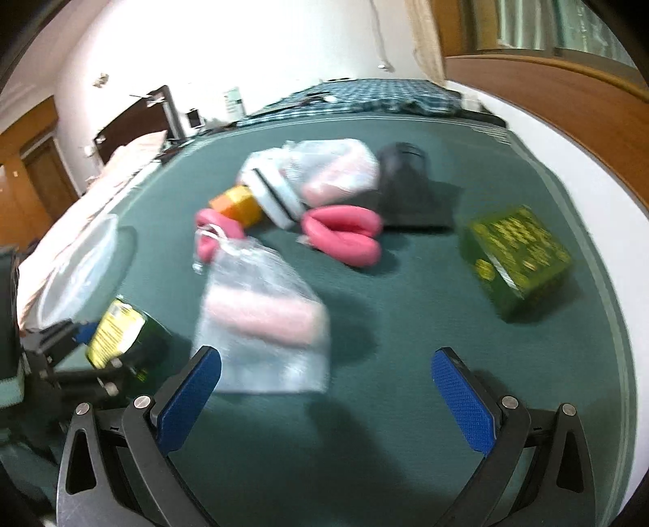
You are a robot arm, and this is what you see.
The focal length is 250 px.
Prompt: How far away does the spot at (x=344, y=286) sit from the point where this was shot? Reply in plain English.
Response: Relative to the camera, the spot at (x=344, y=286) sits at a depth of 6.8 inches.

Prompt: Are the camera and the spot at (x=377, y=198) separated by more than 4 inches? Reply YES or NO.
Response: YES

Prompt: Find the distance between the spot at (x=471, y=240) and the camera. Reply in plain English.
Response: The spot at (x=471, y=240) has a depth from the camera of 5.8 inches.

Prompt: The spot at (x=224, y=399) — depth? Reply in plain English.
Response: The estimated depth of the spot at (x=224, y=399) from the camera is 5.1 inches.

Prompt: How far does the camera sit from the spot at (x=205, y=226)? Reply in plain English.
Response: The camera's distance to the spot at (x=205, y=226) comes out to 7.8 inches.

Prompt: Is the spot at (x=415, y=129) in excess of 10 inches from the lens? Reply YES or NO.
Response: YES

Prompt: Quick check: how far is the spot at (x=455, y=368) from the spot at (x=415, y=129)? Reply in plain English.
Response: The straight-line distance between the spot at (x=455, y=368) and the spot at (x=415, y=129) is 15.7 inches.

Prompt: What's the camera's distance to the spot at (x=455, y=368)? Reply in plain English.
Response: The distance from the camera to the spot at (x=455, y=368) is 3.4 inches.

